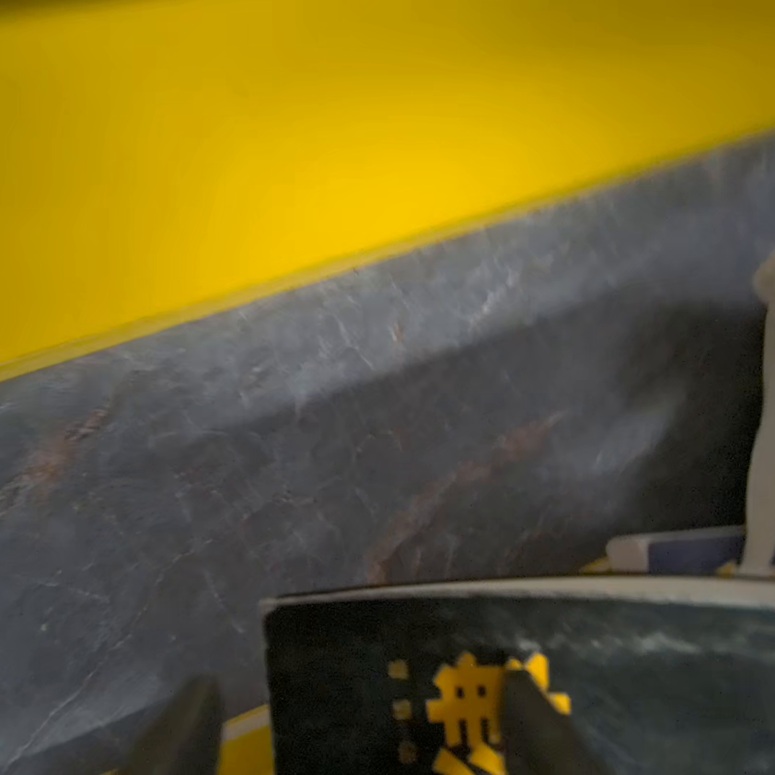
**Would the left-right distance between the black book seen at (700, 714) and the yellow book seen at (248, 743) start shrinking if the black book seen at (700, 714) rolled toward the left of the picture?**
Yes.

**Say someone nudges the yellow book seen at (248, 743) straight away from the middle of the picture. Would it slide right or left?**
Left.

